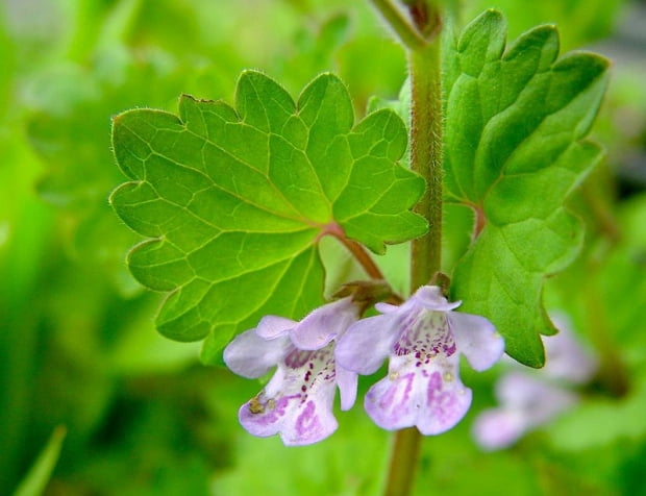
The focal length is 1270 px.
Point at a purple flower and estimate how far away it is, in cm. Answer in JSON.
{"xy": [419, 361], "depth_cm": 10.7}
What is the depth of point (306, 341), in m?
0.108
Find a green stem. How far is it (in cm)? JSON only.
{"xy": [425, 157], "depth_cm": 10.9}
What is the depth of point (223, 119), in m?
0.110
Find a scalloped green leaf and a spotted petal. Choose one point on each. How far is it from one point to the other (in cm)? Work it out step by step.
Scalloped green leaf: at (517, 167), depth: about 11.2 cm
Spotted petal: at (296, 399), depth: about 10.9 cm
Offset across the image: about 2.8 cm
Depth offset = 11.2 - 10.9 = 0.3 cm
Total distance = sqrt(offset across the image^2 + depth offset^2) = sqrt(2.8^2 + 0.3^2) = 2.8 cm
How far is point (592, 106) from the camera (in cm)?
10.6
